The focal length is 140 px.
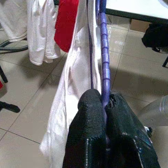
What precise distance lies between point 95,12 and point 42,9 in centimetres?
47.4

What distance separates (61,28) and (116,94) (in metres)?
0.543

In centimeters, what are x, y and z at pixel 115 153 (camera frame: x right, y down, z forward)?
(1.4, 3.0, 6.0)

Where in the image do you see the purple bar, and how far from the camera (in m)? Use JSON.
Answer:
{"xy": [104, 52], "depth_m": 0.096}

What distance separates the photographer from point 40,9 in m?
0.532

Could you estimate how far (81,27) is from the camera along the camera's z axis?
17.7 centimetres

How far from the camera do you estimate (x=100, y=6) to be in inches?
5.26

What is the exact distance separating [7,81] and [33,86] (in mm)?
209

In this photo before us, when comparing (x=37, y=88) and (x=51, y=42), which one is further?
(x=37, y=88)

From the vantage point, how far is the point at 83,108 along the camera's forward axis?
0.067 meters

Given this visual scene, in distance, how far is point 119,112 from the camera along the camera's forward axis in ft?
0.217

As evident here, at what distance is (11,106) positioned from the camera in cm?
97.8

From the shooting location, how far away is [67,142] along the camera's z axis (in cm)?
6.4

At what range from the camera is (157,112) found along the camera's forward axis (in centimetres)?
46.4

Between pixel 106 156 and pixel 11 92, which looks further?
pixel 11 92

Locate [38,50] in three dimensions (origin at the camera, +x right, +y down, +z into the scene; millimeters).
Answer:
(-212, -153, 659)

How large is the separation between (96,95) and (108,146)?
0.026 meters

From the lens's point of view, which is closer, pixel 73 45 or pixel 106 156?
pixel 106 156
